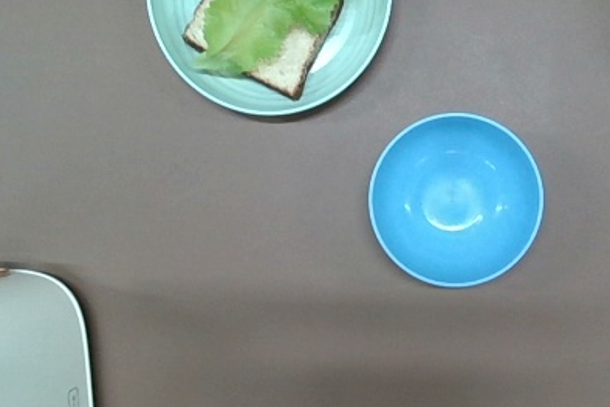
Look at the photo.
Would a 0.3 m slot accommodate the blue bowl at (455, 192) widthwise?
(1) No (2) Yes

2

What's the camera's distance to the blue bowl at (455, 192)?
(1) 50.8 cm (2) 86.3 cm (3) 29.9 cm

1

